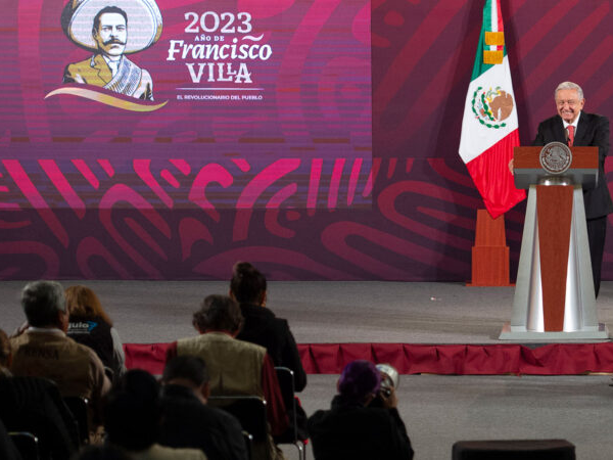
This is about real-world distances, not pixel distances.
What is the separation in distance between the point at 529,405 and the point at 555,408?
19 cm

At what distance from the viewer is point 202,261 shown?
19.3 m

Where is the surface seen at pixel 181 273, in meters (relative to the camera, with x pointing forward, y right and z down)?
(19.35, -1.10, 0.38)

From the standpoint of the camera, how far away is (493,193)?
1851 cm

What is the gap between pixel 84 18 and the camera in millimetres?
19006

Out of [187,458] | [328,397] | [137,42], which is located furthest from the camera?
[137,42]

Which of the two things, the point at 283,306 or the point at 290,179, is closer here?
the point at 283,306

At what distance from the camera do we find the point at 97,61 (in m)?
19.0

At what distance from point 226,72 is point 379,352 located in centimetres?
726

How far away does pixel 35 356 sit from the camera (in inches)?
271

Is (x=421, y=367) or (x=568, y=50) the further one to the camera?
(x=568, y=50)

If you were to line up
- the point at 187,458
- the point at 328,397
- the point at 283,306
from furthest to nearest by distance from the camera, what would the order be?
the point at 283,306 → the point at 328,397 → the point at 187,458

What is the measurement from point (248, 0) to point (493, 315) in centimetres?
518

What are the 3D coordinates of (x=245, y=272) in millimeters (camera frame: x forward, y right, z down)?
(8335, -230, 160)

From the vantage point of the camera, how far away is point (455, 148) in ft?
62.6

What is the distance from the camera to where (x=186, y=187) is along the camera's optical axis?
62.8ft

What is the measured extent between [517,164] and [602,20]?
7.15 metres

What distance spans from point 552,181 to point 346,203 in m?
7.20

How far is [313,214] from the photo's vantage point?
19.2 meters

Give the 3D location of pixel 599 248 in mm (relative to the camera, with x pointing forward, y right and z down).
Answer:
(13690, 1815, 117)

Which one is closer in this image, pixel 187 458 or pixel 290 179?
pixel 187 458

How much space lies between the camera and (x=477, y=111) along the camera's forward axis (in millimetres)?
18570

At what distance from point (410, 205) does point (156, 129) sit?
7.55 ft
